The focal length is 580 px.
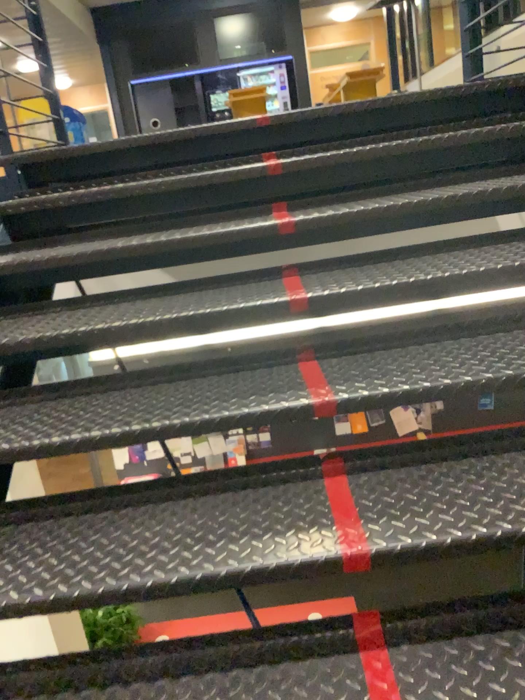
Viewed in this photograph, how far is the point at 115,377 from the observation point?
1.58 metres

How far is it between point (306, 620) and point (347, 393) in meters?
0.46

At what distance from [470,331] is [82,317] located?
104 cm

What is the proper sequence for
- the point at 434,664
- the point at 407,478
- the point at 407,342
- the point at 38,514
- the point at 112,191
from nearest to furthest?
the point at 434,664
the point at 407,478
the point at 38,514
the point at 407,342
the point at 112,191

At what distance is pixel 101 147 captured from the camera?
229 cm

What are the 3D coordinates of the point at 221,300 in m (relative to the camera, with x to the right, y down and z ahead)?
(-0.11, -0.11, 1.58)

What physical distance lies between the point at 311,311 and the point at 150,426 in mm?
537

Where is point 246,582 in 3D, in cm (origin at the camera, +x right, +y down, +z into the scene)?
(-3, 42, 103)

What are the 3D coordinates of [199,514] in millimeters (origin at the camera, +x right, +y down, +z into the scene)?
(-126, 352, 1199)

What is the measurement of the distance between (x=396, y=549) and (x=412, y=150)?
5.08 feet

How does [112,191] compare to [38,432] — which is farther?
[112,191]

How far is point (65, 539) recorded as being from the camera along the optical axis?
3.87 feet

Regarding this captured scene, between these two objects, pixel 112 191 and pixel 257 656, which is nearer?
pixel 257 656

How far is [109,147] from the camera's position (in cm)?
230

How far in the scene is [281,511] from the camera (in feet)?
3.82

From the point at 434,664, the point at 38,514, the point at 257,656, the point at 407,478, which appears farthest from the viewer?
the point at 38,514

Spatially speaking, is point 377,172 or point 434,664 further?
point 377,172

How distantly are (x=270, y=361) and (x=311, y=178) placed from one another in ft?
2.74

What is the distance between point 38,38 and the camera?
317 centimetres

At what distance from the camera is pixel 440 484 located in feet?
3.85

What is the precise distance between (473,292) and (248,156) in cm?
107

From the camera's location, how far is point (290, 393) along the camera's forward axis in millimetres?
1324

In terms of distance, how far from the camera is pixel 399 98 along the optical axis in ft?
7.36
